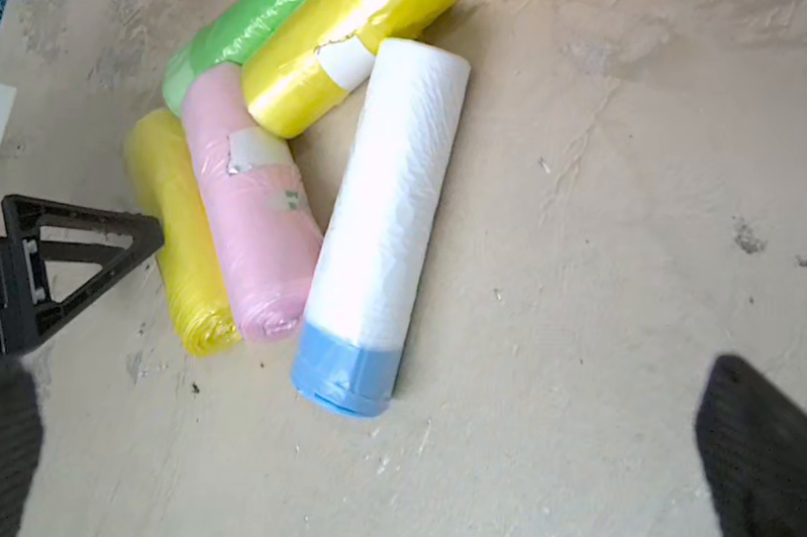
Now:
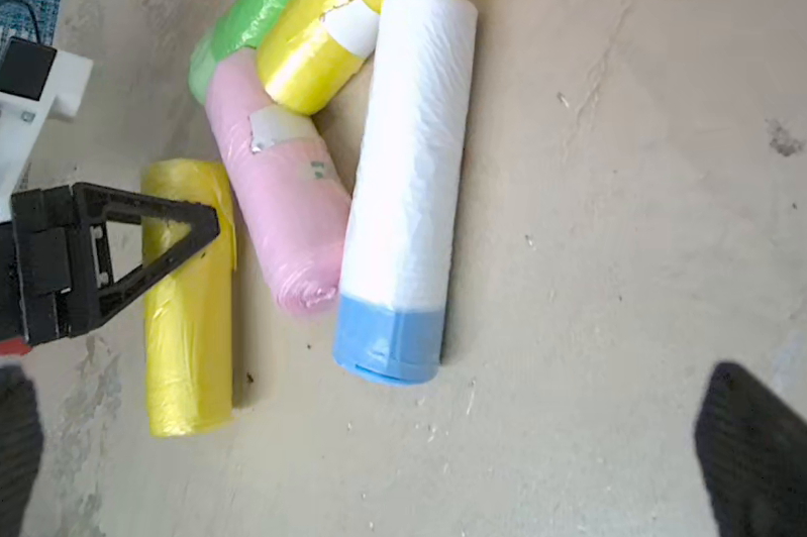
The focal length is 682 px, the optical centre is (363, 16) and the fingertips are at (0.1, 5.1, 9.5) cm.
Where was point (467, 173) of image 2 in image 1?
[441, 220]
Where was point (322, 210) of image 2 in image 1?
[294, 242]
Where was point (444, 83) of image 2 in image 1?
[432, 135]
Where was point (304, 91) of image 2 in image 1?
[286, 116]
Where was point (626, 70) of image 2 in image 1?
[608, 148]
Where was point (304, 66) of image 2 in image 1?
[290, 92]
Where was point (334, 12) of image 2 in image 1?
[329, 47]
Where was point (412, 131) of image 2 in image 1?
[397, 179]
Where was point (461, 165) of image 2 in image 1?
[436, 212]
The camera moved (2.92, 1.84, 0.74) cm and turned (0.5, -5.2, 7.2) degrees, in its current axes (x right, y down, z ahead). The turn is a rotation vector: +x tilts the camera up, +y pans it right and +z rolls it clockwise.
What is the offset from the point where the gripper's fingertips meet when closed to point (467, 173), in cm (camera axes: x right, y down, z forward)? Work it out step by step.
Match in image 1: (441, 220)
Lens distortion: small
With the camera's turn undone = (441, 220) rotated by (-0.5, 5.2, -7.2) degrees = (531, 214)
Parallax in x = 531 - 467 = 64 px
Pixels from centre = 531 - 363 = 168 px
Depth = (focal length × move right - pixels from centre × move ahead) / parallax = (682 × 2.92 - 168 × 0.74) / 64 = (1991.44 - 124.32) / 64 = 1867.12 / 64 = 29.2 cm
Right of the camera ≈ 4.4 cm
Down from the camera ≈ 6.3 cm
Offset = (right, down, depth) - fingertips = (4.4, 6.3, 29.2) - (0.1, 5.1, 9.5) = (4.3, 1.2, 19.7) cm
Would closing now pinch that exact spot? no
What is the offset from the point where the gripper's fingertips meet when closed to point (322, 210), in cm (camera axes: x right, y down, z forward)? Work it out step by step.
Match in image 1: (294, 242)
Lens distortion: small
With the camera's turn undone = (294, 242) rotated by (-0.5, 5.2, -7.2) degrees = (385, 251)
Parallax in x = 385 - 322 = 63 px
Pixels from centre = 385 - 363 = 22 px
Depth = (focal length × move right - pixels from centre × move ahead) / parallax = (682 × 2.92 - 22 × 0.74) / 63 = (1991.44 - 16.28) / 63 = 1975.16 / 63 = 31.4 cm
Right of the camera ≈ -1.9 cm
Down from the camera ≈ 8.3 cm
Offset = (right, down, depth) - fingertips = (-1.9, 8.3, 31.4) - (0.1, 5.1, 9.5) = (-2.0, 3.2, 21.9) cm
Would closing now pinch that exact spot? no
